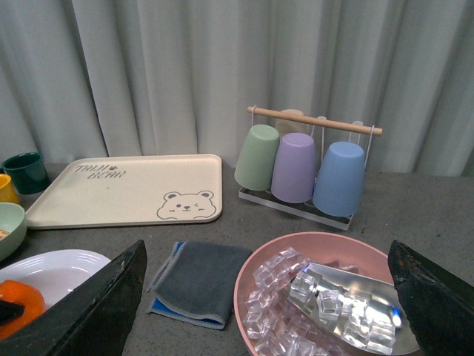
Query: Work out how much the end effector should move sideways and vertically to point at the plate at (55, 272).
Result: left by 10.8 inches and down by 10.2 inches
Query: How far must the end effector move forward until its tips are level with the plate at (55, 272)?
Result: 8.9 inches
